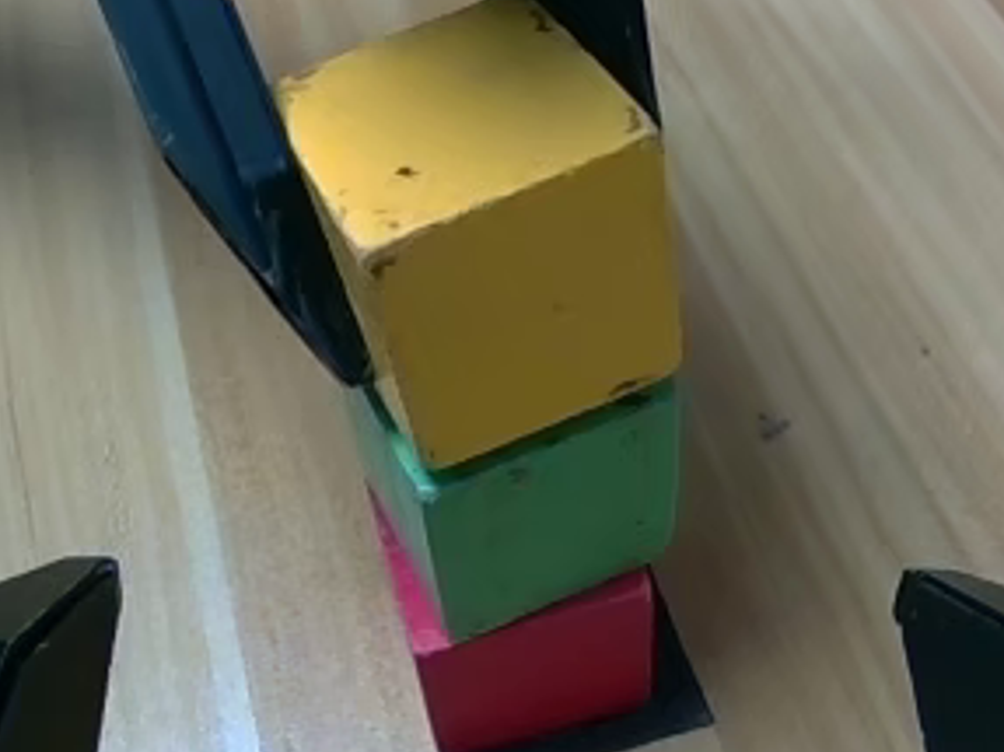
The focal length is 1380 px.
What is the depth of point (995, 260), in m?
0.300
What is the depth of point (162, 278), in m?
0.335
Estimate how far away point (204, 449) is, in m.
0.303
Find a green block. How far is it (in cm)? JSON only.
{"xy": [508, 529], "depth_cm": 20.4}
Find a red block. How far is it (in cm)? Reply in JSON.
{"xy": [571, 666], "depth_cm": 23.4}
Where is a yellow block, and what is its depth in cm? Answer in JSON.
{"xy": [477, 162], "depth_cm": 17.1}
